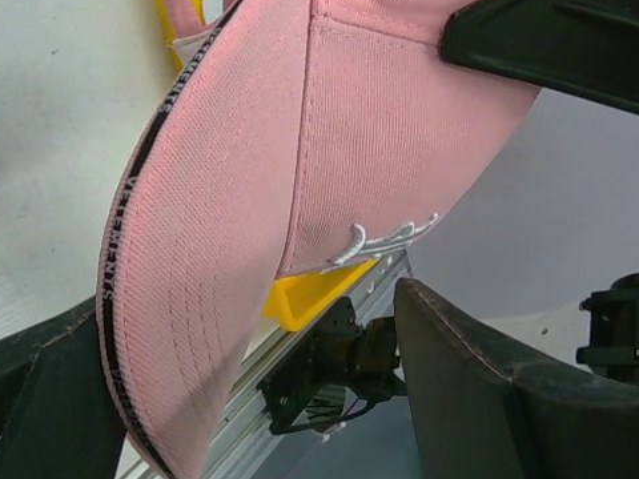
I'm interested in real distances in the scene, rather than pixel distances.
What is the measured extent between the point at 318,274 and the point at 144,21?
33.8 centimetres

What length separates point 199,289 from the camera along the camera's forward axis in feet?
0.42

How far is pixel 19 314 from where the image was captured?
0.37 meters

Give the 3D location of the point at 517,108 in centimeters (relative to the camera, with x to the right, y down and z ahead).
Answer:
(7.0, -4.6, 18.7)

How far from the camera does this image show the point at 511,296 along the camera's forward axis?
83.0cm

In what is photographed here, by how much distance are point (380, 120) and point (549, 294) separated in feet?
2.36

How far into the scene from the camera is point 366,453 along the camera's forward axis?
2.516 feet

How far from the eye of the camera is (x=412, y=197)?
0.618 ft

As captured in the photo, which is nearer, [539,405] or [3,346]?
[539,405]

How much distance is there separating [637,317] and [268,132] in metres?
0.36

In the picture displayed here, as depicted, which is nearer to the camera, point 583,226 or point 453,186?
point 453,186

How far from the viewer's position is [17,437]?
0.07m

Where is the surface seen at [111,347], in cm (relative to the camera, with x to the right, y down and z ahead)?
(-4.4, 2.3, 10.9)

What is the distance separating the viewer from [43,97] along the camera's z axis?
0.39 metres

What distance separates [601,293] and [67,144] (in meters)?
0.44

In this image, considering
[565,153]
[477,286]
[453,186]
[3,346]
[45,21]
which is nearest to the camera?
[3,346]

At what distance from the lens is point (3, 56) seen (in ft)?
1.21

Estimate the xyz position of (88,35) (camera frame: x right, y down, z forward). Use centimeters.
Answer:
(-19.7, -17.4, 42.9)

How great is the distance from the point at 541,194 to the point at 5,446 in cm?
75.9

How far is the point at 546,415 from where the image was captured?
0.200 feet

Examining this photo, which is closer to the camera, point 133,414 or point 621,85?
point 133,414

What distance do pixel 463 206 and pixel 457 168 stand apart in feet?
2.08

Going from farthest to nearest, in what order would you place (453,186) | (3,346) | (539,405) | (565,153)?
(565,153), (453,186), (3,346), (539,405)
